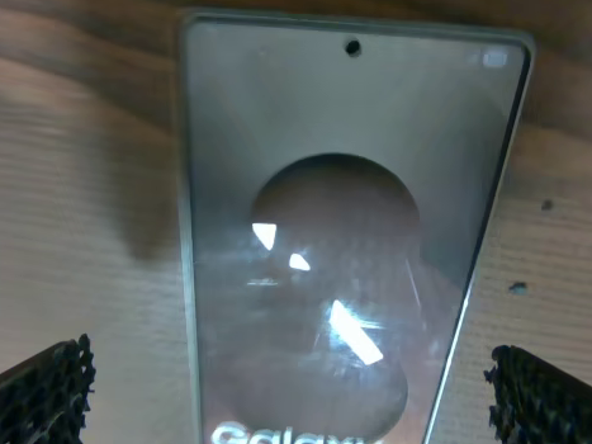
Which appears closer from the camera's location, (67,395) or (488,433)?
(67,395)

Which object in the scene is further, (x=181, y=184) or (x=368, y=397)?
(x=368, y=397)

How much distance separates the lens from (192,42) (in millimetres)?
96

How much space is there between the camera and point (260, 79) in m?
0.10

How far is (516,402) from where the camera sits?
0.09 metres

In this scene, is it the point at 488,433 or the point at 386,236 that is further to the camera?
the point at 488,433

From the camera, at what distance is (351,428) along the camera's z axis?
14.7cm

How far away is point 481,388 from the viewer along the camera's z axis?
5.45 inches

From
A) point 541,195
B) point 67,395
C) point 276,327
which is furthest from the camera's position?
point 276,327

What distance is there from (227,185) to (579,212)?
0.10 m

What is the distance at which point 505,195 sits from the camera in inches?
4.33

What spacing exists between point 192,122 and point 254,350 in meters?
0.07

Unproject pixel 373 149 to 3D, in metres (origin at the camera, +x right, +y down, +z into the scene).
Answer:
(0.020, -0.019, 0.106)

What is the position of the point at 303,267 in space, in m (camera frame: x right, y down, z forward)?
(0.002, 0.013, 0.120)

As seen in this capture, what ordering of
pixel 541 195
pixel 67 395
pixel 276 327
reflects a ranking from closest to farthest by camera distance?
1. pixel 67 395
2. pixel 541 195
3. pixel 276 327

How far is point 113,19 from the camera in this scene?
3.73 inches

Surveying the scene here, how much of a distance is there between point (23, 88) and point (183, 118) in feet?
0.13

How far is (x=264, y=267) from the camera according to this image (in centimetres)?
12.1

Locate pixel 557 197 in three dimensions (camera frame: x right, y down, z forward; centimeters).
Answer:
(7.1, -0.7, 11.0)

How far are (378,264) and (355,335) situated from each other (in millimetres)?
26

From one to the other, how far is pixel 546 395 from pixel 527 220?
2.09 inches

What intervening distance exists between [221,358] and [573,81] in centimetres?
12.7

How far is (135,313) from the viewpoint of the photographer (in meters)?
0.13
